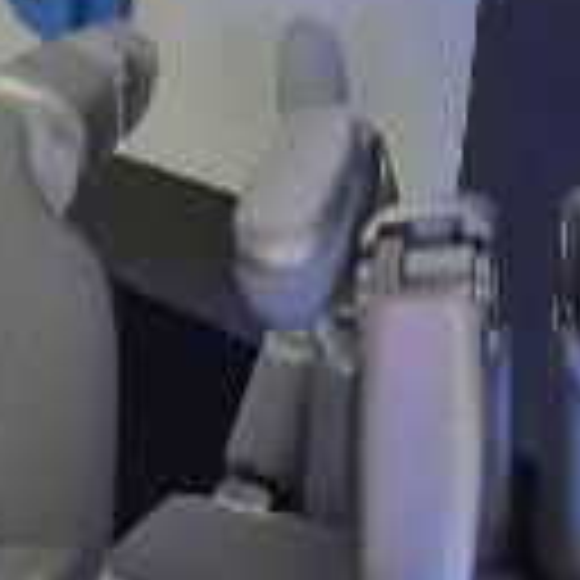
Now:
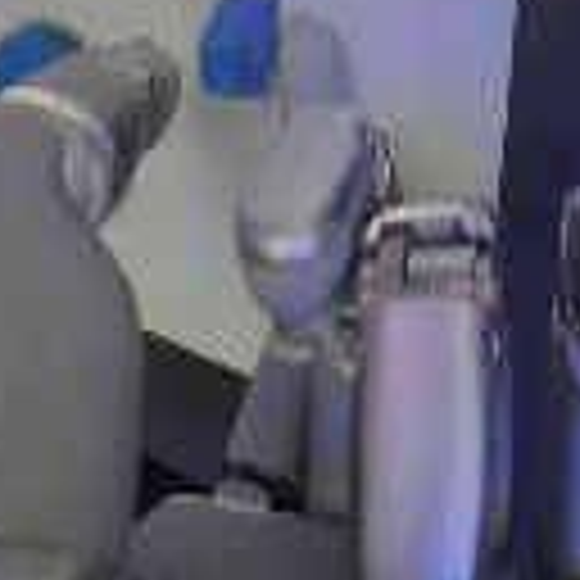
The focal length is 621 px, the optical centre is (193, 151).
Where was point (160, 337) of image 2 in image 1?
[164, 170]
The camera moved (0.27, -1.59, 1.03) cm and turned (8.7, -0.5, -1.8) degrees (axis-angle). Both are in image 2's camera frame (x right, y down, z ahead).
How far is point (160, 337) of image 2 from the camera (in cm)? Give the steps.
Match in image 1: (164, 170)
Lens distortion: too large to triangulate
Estimated depth ≈ 26.3 cm
